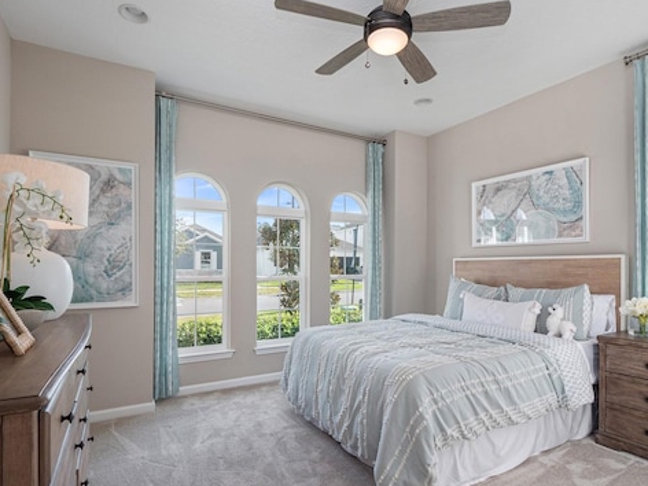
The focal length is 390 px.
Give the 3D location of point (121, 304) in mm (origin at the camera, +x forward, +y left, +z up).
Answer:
(3439, 1726, -535)

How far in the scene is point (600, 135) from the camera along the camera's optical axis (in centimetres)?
339

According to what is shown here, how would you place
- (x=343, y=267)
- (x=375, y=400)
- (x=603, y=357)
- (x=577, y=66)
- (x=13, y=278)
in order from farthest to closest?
(x=343, y=267) → (x=577, y=66) → (x=603, y=357) → (x=375, y=400) → (x=13, y=278)

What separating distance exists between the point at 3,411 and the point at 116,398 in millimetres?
2870

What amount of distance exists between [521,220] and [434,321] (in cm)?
148

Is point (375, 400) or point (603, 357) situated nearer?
point (375, 400)

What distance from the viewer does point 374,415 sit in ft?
7.30

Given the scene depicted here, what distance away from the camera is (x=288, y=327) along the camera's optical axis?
467 centimetres

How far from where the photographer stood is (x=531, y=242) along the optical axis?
3870 mm

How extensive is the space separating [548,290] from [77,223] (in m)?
3.54

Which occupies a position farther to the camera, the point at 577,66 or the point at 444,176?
the point at 444,176

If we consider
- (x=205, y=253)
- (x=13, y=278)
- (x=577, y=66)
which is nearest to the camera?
(x=13, y=278)

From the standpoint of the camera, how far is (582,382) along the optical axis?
2.61 m

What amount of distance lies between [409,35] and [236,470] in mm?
2863

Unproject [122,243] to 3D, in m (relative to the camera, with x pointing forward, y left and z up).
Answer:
(3.49, 1.72, -0.02)

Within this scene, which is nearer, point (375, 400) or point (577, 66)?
point (375, 400)

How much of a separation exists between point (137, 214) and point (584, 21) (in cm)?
380

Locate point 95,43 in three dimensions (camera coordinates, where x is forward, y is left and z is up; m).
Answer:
(3.26, 1.77, 1.54)

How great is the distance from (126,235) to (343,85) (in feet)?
7.87

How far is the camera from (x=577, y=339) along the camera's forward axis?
295cm

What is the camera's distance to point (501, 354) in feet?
7.96

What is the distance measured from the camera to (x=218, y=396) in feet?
12.8

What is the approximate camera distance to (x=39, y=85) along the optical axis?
3.29 meters
